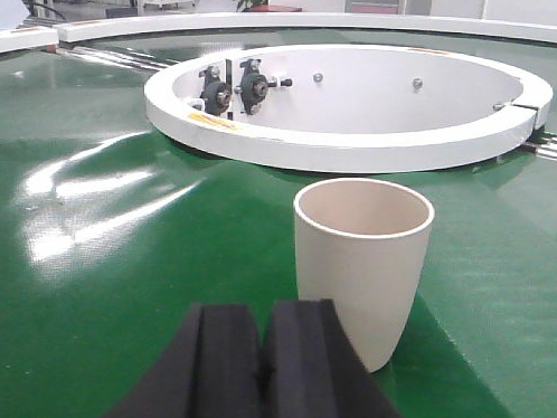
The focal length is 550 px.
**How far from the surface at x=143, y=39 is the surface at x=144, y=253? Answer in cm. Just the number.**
103.3

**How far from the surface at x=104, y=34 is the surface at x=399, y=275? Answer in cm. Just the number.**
125.6

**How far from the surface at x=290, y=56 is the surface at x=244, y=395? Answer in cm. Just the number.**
105.7

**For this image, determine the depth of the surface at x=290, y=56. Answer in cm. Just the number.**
109.5

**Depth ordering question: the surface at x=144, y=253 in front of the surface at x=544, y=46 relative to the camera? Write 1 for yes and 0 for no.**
1

